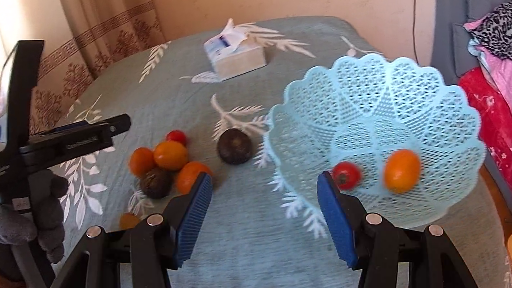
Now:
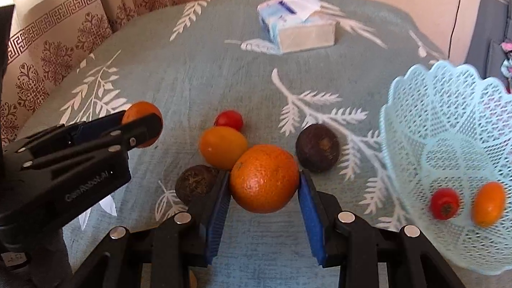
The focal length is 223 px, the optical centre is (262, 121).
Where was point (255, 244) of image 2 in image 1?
hidden
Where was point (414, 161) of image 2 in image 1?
[321, 145]
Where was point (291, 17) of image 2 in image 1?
[224, 50]
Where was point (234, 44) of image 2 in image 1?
[187, 79]
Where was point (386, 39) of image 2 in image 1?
[318, 49]
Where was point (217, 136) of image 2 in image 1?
[163, 147]
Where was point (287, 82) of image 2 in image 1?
[221, 103]
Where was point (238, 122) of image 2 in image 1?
[181, 137]
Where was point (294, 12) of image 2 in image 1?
[229, 45]
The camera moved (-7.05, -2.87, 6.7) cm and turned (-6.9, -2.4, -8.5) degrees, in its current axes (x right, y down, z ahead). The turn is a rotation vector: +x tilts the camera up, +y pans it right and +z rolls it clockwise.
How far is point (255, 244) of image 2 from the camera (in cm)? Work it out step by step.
In image 1: hidden, so can't triangulate
Estimated depth ≈ 14.7 cm
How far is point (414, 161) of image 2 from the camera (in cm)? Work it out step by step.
In image 1: (321, 145)
Lens distortion: too large to triangulate
Estimated depth ≈ 17.1 cm
